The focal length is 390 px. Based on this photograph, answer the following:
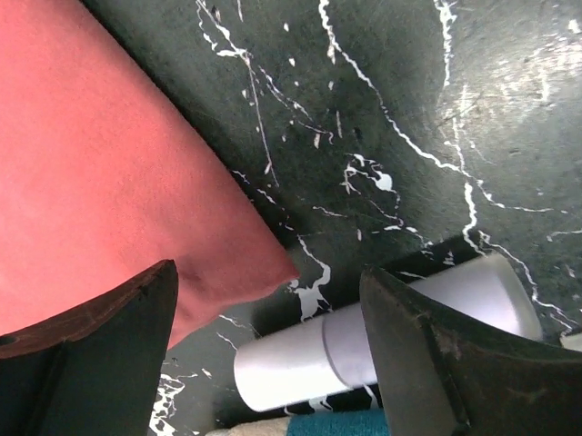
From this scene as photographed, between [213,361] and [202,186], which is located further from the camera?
[213,361]

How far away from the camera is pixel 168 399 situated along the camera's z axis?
22.3cm

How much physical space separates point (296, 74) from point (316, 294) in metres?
0.091

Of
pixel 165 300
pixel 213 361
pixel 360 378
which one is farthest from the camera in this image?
pixel 213 361

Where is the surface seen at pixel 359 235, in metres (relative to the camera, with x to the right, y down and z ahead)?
(0.027, 0.007, 0.156)

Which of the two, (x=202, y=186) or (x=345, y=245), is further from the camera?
(x=345, y=245)

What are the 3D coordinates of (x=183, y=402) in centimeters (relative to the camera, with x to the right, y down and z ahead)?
(-6.2, 10.7, 22.3)

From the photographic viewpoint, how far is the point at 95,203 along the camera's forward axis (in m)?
0.145

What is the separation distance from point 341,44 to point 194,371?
17.4cm

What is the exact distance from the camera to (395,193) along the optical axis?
14.6cm

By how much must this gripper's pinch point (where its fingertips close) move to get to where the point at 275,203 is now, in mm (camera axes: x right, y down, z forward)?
(3, -25, 6)

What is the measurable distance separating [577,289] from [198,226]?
0.145m

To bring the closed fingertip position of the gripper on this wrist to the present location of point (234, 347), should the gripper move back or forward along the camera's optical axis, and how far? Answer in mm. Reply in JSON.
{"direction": "forward", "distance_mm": 46}

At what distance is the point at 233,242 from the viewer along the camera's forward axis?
144mm

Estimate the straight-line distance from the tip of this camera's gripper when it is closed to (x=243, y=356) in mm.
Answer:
46

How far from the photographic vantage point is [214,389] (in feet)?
0.698

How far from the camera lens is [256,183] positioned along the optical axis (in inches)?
5.97

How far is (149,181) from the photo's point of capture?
13.7cm

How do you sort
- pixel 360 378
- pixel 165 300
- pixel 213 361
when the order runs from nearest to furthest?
pixel 165 300
pixel 360 378
pixel 213 361

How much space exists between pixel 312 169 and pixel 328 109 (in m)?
0.023

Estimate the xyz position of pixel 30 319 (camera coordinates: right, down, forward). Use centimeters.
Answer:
(-12.3, 4.8, 17.9)

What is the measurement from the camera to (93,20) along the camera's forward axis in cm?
12.3

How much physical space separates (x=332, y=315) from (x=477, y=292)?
5.4cm

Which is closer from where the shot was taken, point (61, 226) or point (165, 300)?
point (165, 300)

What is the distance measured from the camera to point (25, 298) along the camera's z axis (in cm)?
17.3

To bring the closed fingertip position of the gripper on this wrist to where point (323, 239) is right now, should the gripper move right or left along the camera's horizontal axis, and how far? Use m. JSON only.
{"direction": "right", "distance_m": 0.022}

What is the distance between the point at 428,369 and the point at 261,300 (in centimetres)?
10.3
